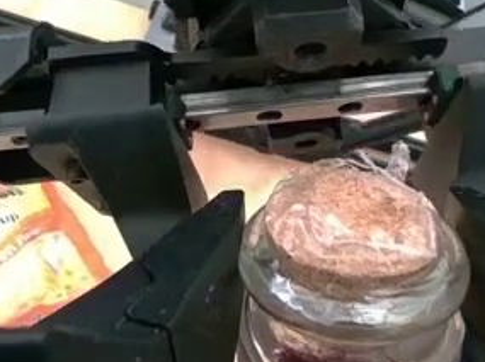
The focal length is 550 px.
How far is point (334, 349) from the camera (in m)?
0.083
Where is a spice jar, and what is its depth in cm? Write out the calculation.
Location: (356, 276)
Endpoints: (245, 285), (467, 285)
Apparent size = 467 - 245 = 222 px
Physical size ≈ 3.5 cm
Distance from the camera = focal length × physical size / apparent size = 550 × 3.5 / 222 = 8.7 cm
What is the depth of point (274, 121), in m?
0.139
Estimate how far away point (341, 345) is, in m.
0.082
